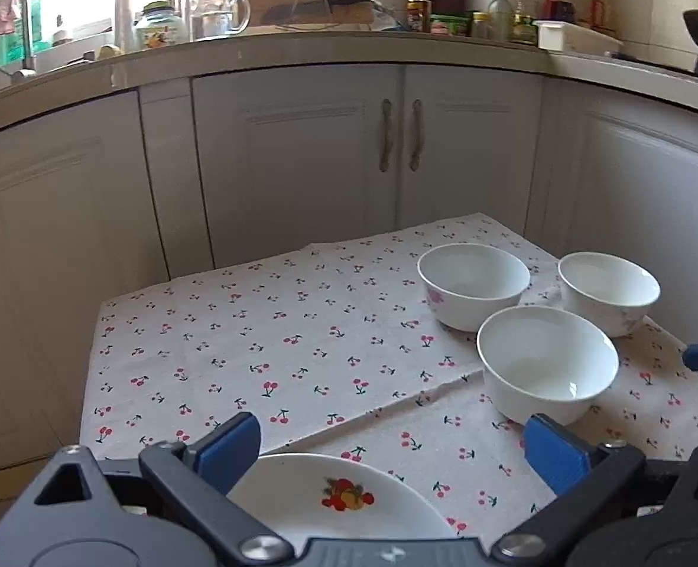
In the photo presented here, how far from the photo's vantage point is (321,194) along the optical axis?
0.815 m

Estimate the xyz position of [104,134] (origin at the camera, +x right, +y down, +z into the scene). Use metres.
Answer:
(-0.394, -0.241, 0.599)

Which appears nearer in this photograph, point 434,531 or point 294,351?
point 434,531

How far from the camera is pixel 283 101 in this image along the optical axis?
2.300ft

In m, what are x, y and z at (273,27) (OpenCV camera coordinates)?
(-0.201, -0.642, 0.963)

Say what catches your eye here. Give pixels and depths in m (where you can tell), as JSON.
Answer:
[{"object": "small bowl", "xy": [608, 299]}, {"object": "top plate", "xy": [339, 499], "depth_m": 0.231}, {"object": "sink tap", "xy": [23, 30]}]

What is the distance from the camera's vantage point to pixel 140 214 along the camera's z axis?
0.687 meters

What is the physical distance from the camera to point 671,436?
10.57 inches

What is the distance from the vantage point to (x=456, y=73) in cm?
78.8

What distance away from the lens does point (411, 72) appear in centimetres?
75.6

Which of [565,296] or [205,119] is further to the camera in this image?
[205,119]

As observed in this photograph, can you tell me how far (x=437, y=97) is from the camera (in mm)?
801

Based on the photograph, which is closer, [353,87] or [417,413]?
[417,413]

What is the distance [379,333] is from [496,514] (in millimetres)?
210

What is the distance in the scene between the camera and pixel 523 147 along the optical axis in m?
0.945

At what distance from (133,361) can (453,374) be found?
0.300 m

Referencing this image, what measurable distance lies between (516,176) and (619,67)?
1.279ft

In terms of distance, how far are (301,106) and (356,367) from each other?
1.699 feet
